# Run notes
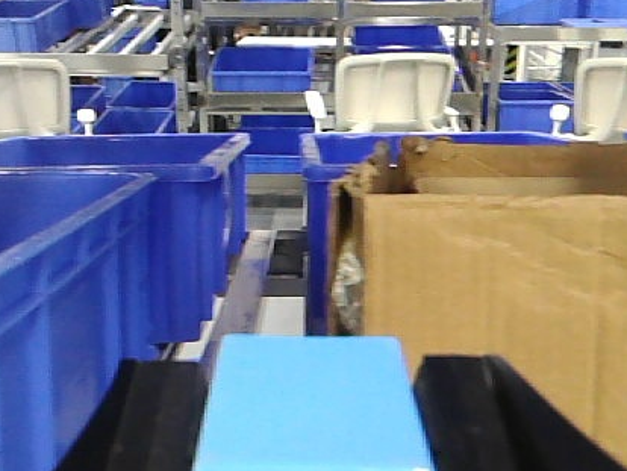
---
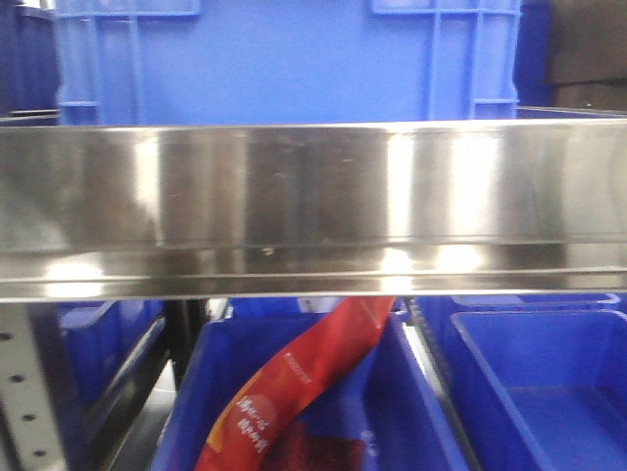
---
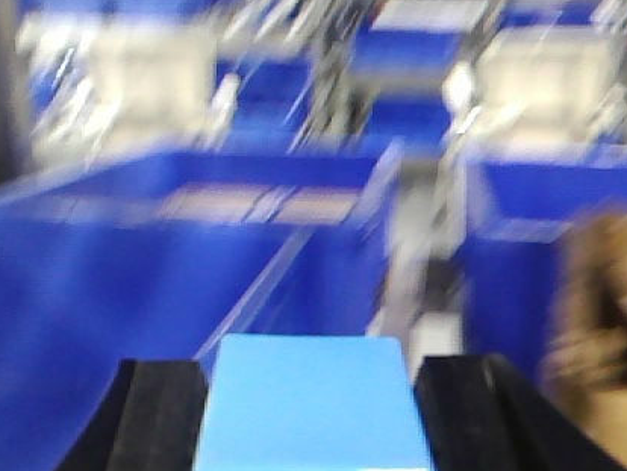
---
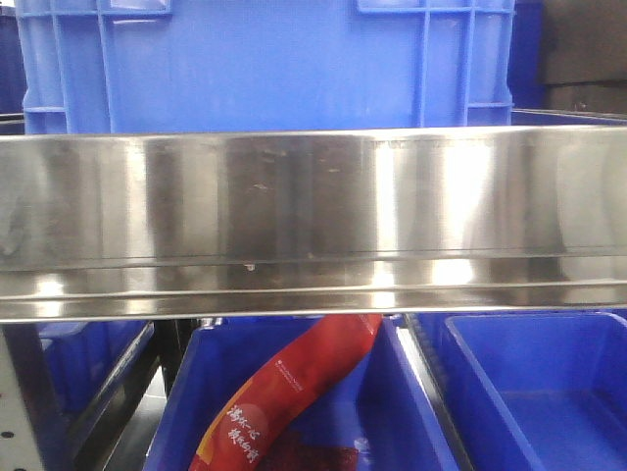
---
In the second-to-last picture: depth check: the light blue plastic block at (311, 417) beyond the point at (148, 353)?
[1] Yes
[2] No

2

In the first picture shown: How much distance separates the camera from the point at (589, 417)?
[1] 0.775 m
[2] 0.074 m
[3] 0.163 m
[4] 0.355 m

4

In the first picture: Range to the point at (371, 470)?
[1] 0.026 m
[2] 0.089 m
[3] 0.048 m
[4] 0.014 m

2

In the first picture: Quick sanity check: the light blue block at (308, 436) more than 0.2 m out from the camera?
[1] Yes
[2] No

2

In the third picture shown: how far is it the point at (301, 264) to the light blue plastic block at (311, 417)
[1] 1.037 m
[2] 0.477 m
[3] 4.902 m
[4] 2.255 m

2

